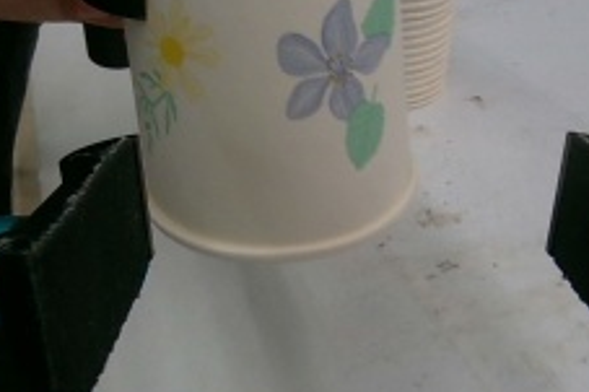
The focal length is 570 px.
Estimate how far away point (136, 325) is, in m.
0.23
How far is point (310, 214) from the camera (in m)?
0.12
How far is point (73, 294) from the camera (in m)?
0.08
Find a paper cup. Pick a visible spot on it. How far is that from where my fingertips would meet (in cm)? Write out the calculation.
Where the fingertips would meet: pixel (350, 232), depth ≈ 11.2 cm
Paper cup: pixel (265, 42), depth ≈ 10.4 cm
Forward = object depth - fingertip depth = 10.4 - 11.2 = -0.8 cm
Right of the fingertips ≈ -1.6 cm
Down from the fingertips ≈ -3.5 cm
Distance = √(forward² + right² + down²) = √((-0.8)² + (-1.6)² + (-3.5)²) = 3.9 cm
